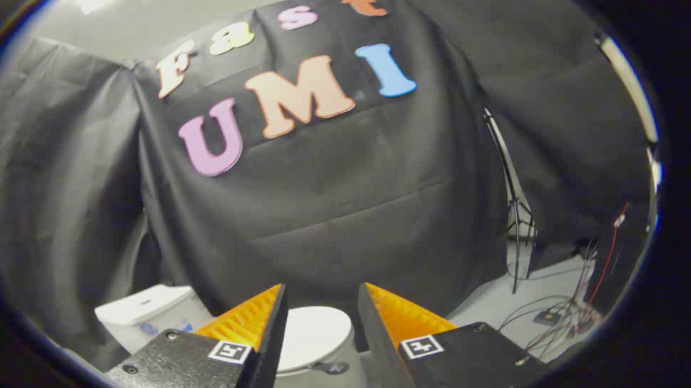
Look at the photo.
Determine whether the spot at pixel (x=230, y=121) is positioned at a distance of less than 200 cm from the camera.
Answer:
yes
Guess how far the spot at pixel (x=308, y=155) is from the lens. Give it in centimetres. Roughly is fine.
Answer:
The depth of the spot at pixel (x=308, y=155) is 80 cm.
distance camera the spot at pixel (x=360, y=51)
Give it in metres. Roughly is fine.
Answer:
From the viewpoint of this photo, the spot at pixel (x=360, y=51) is 0.83 m away.
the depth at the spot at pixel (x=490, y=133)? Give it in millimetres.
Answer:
The camera sees the spot at pixel (x=490, y=133) at a depth of 831 mm.
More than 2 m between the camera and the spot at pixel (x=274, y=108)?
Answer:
no
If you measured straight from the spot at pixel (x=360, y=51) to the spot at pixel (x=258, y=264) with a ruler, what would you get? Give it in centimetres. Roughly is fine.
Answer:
The real-world distance between the spot at pixel (x=360, y=51) and the spot at pixel (x=258, y=264) is approximately 110 cm.
